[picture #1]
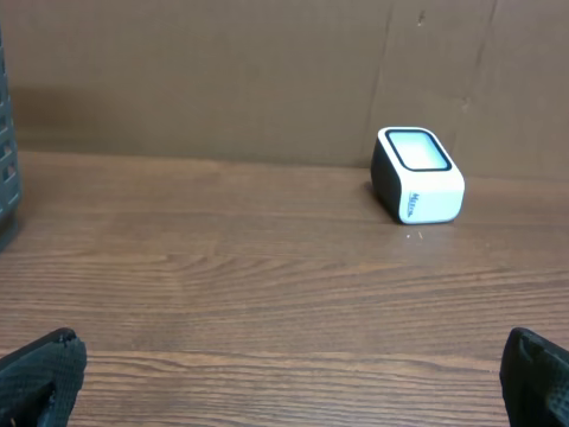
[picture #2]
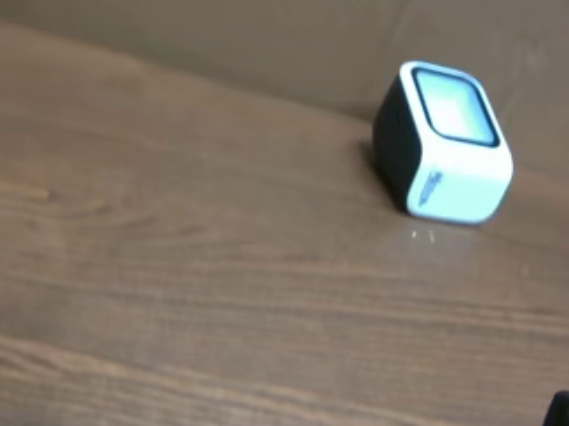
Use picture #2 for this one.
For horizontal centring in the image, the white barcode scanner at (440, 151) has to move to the left.
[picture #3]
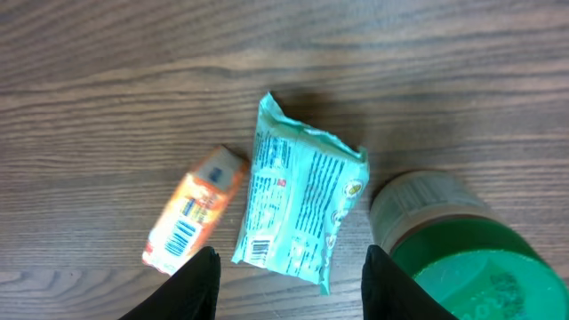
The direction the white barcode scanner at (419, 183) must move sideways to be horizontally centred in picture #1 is left.
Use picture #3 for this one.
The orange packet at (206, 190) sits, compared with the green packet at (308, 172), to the left in the photo.
